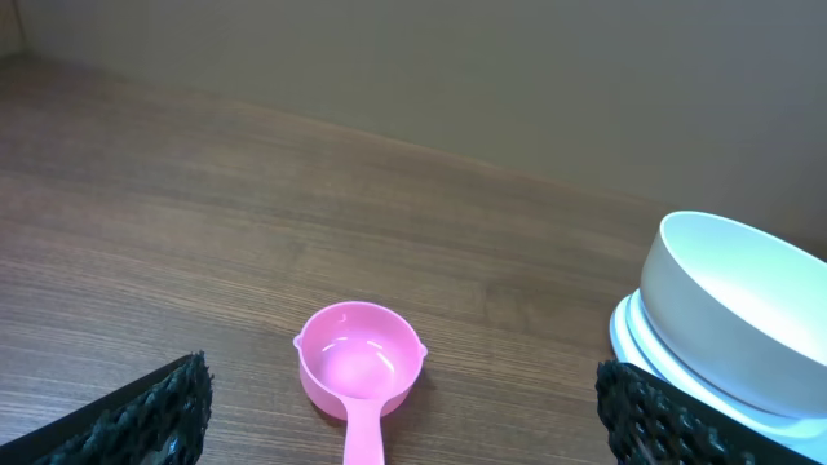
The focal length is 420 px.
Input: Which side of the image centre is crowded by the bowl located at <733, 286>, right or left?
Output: right
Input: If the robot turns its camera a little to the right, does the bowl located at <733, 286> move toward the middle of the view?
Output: yes
